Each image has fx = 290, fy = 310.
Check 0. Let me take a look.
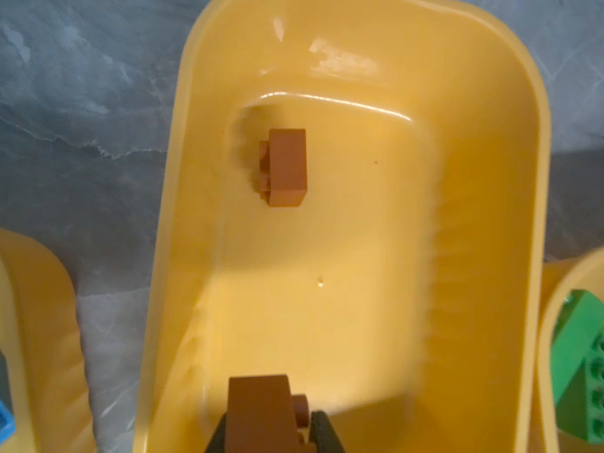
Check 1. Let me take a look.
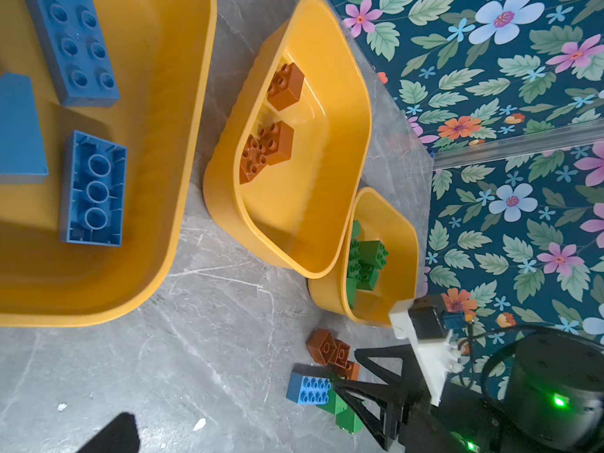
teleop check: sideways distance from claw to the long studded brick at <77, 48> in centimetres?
Left by 11.8 centimeters.
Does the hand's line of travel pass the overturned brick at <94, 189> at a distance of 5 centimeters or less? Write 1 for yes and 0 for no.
0
